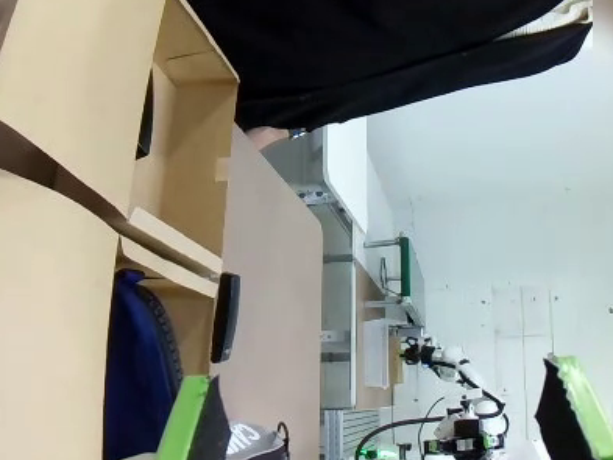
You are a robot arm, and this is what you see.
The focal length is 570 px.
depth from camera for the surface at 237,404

The z-distance from the camera to the surface at 237,404 is 0.795m.

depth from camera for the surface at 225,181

The z-distance from the camera to the surface at 225,181 is 0.627m.

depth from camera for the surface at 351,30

The z-distance from the camera to the surface at 351,30 is 0.736m.

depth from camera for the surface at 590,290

The z-distance from the camera to the surface at 590,290 is 3.094m.

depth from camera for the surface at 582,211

The z-distance from the camera to the surface at 582,211 is 3.234m.

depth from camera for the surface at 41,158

The z-distance from the camera to the surface at 41,158 is 0.449m.

